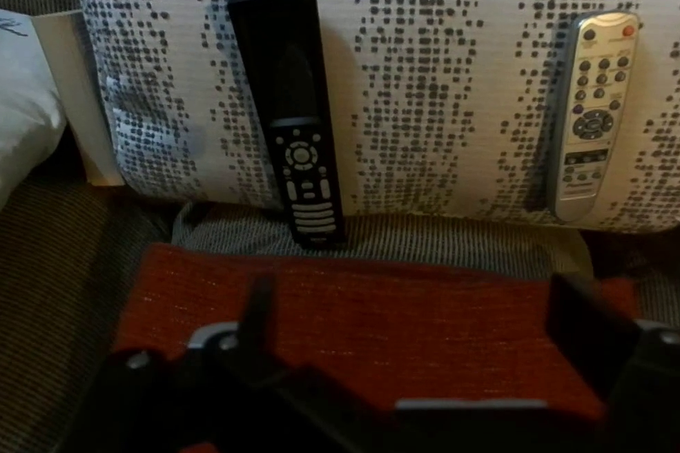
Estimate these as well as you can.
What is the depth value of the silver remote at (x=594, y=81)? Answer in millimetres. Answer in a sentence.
The silver remote at (x=594, y=81) appears at a camera distance of 371 mm.
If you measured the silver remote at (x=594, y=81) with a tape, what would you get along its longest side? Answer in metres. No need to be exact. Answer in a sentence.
Tip to tip, the silver remote at (x=594, y=81) measures about 0.17 m.
